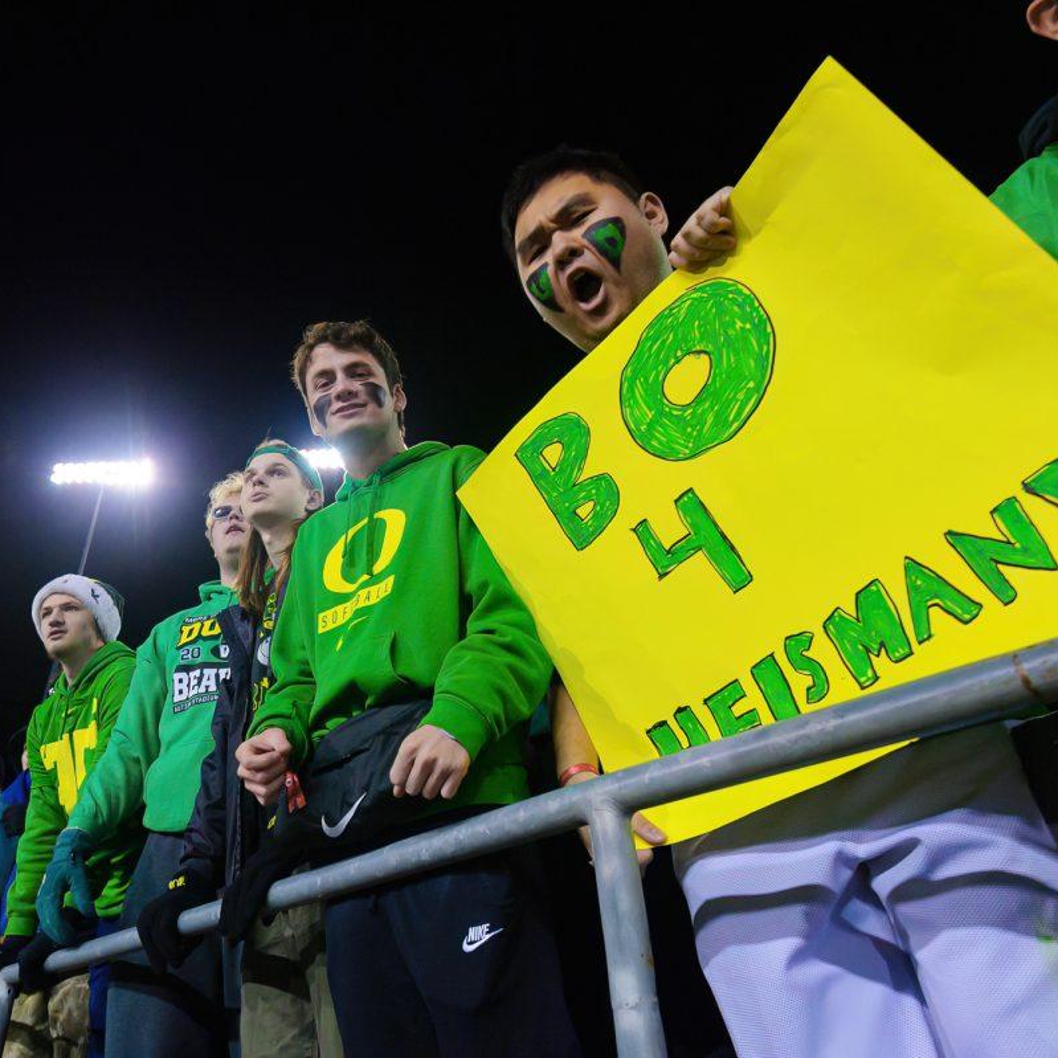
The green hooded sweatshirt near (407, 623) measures 527 mm across.
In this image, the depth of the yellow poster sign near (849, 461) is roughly 1023 mm.
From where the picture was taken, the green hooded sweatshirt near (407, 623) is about 1545 mm away.
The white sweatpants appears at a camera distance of 976 mm.
